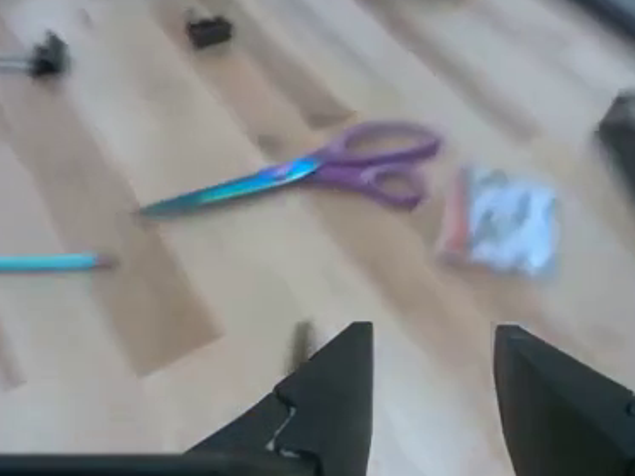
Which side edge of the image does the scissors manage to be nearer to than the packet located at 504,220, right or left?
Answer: left
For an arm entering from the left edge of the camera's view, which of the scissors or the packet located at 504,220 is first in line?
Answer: the scissors
